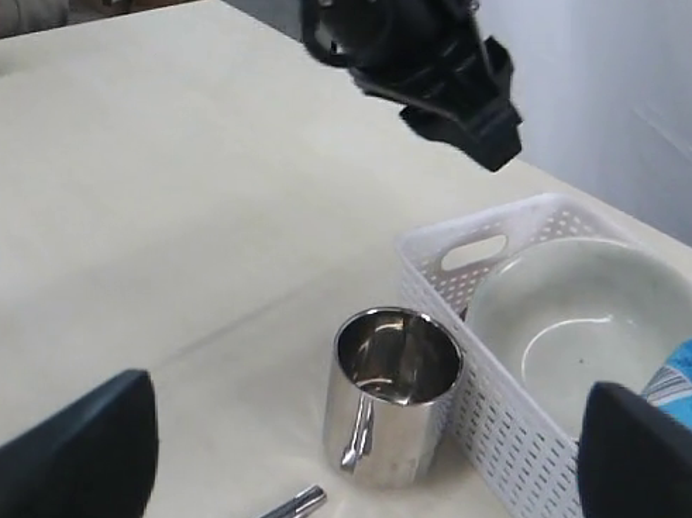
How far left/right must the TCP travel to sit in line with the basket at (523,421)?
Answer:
Right 82 mm
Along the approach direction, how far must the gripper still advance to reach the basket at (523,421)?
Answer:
182 mm
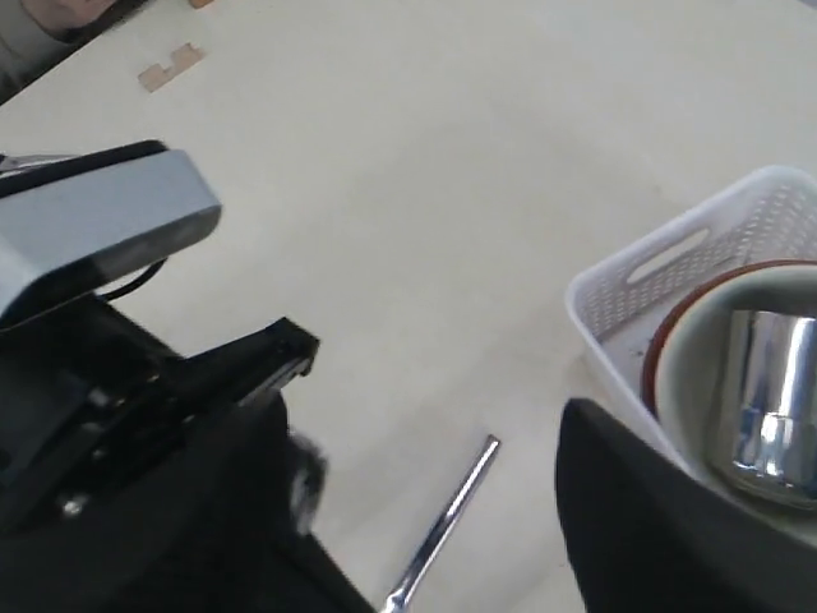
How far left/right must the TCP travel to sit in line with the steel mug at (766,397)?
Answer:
Right 163 mm
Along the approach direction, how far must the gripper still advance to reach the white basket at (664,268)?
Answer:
245 mm
